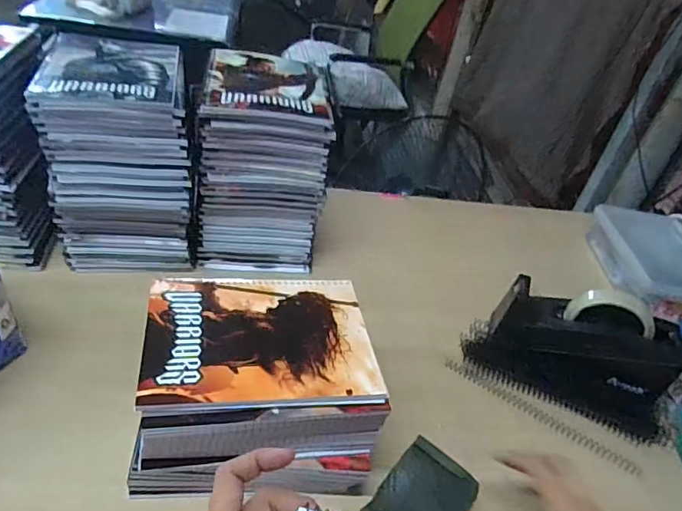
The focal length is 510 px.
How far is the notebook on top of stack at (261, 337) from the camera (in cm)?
44.2
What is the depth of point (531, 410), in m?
0.57
